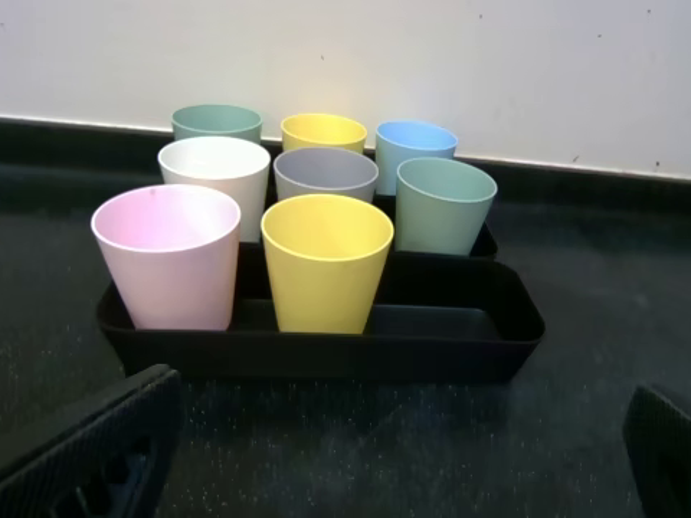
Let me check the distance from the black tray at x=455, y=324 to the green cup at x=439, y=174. 13.0 centimeters.
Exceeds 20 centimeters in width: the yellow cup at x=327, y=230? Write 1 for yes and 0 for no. 0
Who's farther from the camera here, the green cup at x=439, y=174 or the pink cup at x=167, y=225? The green cup.
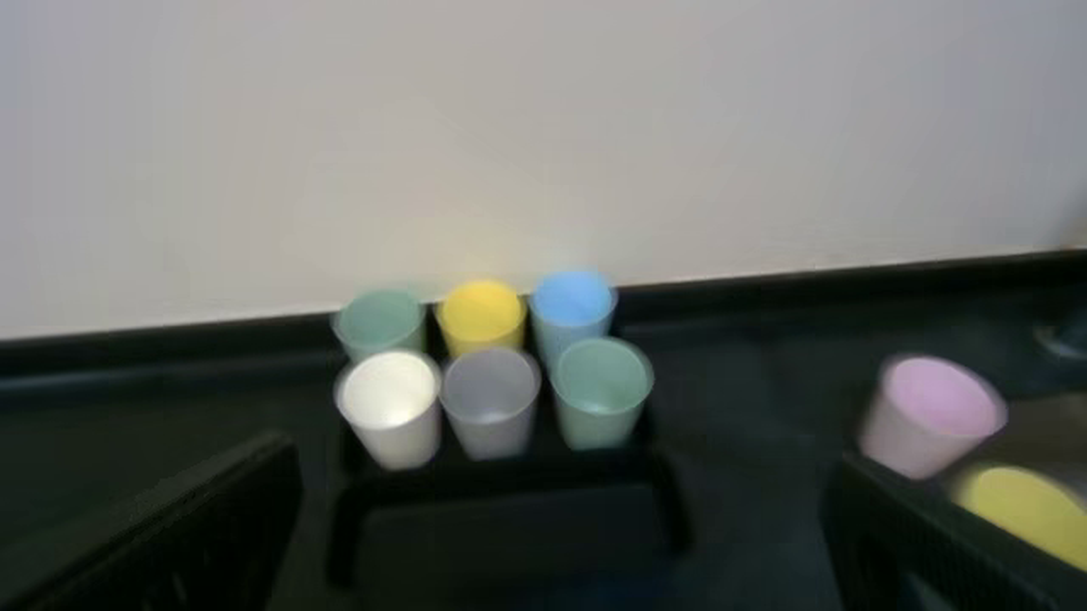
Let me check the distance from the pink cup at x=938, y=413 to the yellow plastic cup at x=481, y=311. 39.3 centimeters.
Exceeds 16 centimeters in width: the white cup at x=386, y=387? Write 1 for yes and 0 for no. 0
